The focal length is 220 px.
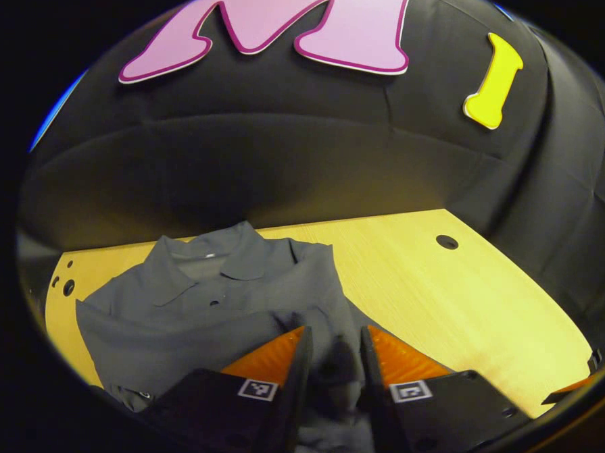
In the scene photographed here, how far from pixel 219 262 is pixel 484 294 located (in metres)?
0.441

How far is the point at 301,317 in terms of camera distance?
0.231 metres

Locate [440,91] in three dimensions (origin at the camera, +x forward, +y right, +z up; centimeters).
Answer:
(21.6, 19.3, 24.0)

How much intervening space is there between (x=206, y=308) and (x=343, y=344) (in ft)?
0.585

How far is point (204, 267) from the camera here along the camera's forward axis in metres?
0.305

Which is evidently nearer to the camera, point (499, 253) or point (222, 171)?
point (222, 171)

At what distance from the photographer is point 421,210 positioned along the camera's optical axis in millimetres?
465

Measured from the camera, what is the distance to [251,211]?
351 mm

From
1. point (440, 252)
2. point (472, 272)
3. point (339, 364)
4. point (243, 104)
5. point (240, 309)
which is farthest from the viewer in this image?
point (440, 252)

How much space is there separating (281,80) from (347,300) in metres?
0.315

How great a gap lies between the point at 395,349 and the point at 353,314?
0.531 feet

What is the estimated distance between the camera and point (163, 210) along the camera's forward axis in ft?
0.969

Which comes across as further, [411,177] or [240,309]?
[411,177]

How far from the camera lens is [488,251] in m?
0.345

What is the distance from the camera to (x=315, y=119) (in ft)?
0.780

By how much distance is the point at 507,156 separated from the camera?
35.0cm

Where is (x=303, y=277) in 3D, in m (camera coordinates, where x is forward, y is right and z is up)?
(0.282, 0.000, -0.077)

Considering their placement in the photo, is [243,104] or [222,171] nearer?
[243,104]

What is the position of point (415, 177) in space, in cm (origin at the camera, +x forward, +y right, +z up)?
(36.2, 21.1, 10.9)

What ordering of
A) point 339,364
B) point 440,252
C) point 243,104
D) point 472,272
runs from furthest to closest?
1. point 440,252
2. point 472,272
3. point 243,104
4. point 339,364

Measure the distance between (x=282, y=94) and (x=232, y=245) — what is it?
260 millimetres

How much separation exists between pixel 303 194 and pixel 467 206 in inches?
18.96

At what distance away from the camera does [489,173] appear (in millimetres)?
392
